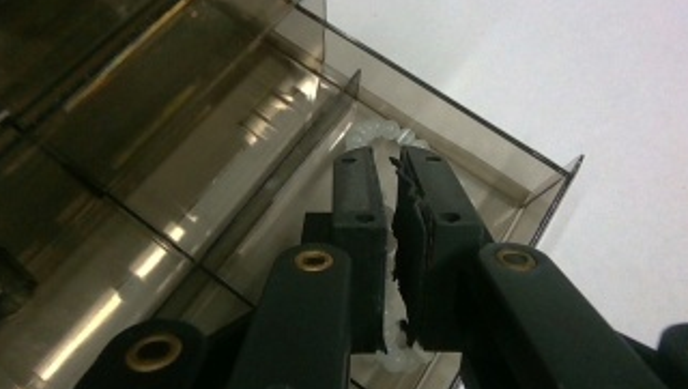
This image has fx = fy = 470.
depth from camera for the point at (198, 280)
Measure in cm.
13.4 cm
What distance is the point at (364, 106) from the camera at in cm?
15.8 cm
Is the point at (340, 334) farther from the camera than the point at (289, 125), or is it the other way around?
the point at (289, 125)
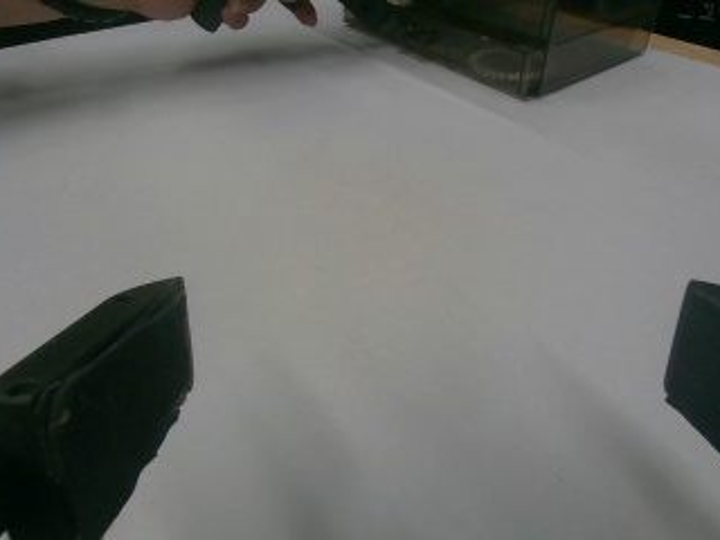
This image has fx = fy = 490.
depth from camera for the box at (509, 34)
Measure in cm.
33.0 cm
What distance is the point at (545, 475) from the camera at in cm?
14.5 cm
Is the point at (439, 406) farther from the camera than the point at (714, 55), or is it the other way around?
the point at (714, 55)
